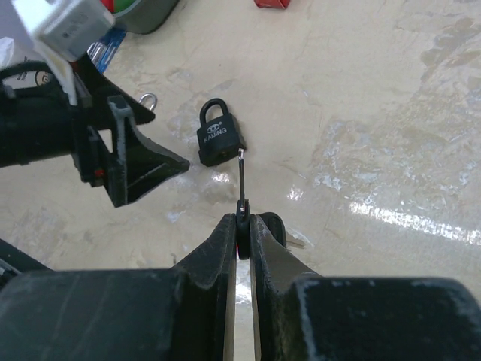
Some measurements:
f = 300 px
The padlock near [221, 139]: how wide? Answer in cm.
5.4 centimetres
Please report the distance between the lens and the padlock near [221, 139]. Answer in cm.
34.9 centimetres
